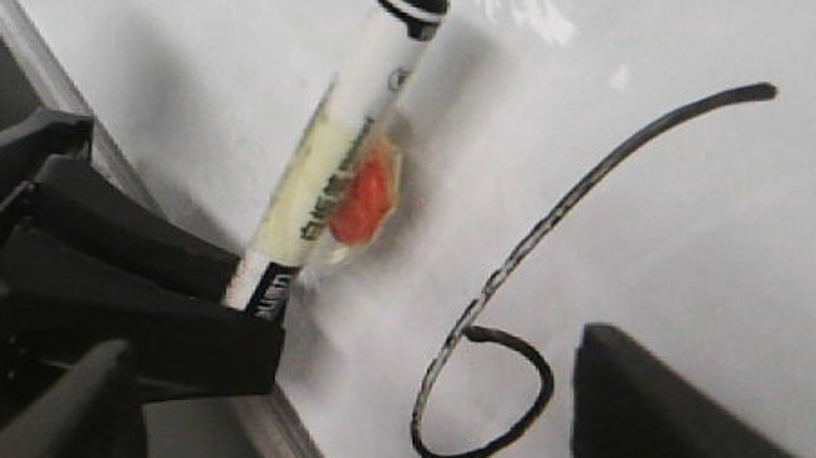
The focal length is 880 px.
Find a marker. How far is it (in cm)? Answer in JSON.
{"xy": [398, 28], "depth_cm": 19.8}
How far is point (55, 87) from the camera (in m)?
0.397
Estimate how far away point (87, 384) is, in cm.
9.7
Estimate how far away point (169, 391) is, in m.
0.214
